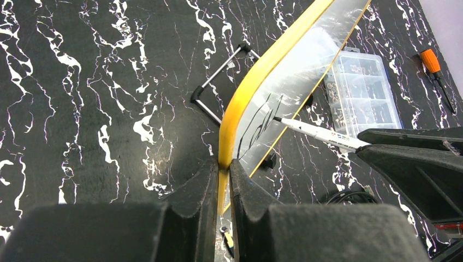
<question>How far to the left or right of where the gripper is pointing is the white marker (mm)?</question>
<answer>80 millimetres right</answer>
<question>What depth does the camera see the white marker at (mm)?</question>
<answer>about 183 millimetres</answer>
